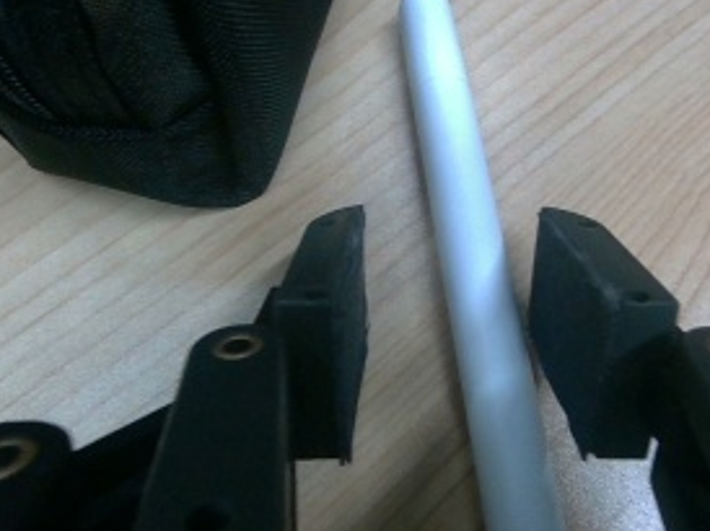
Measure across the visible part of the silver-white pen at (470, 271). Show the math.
True size ~ 1.1 cm
Endpoints: (442, 277), (506, 264)
Apparent size = sqrt((506 - 442)**2 + (277 - 264)**2) = 65 px
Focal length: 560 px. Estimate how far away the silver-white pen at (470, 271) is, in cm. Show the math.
Distance = focal length * true size / apparent size = 560 * 1.1 / 65 = 9.5 cm
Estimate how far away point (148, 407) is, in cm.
10.2
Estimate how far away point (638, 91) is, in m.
0.13
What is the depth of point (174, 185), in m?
0.11
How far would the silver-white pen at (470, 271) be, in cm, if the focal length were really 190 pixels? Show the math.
Distance = focal length * true size / apparent size = 190 * 1.1 / 65 = 3.2 cm
